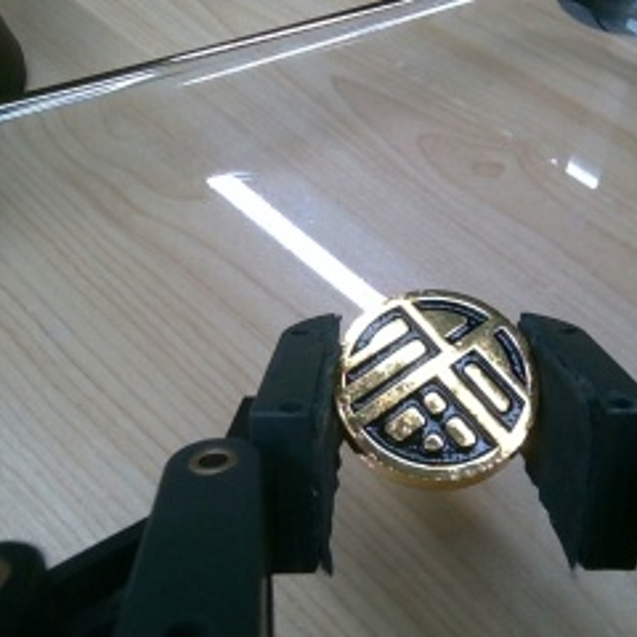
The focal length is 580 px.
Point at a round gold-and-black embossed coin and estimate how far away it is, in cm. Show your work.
Position in the image: (436, 388)
Edge pixels: (344, 374), (534, 399)
Span in pixels = √((534 − 344)² + (399 − 374)²) = 192 px
True span ≈ 3.0 cm
Distance from the camera = focal length × true span ÷ span in pixels = 580 × 3.0 ÷ 192 = 9.1 cm
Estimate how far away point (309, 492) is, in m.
0.072
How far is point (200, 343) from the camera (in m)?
0.150
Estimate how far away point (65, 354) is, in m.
0.150
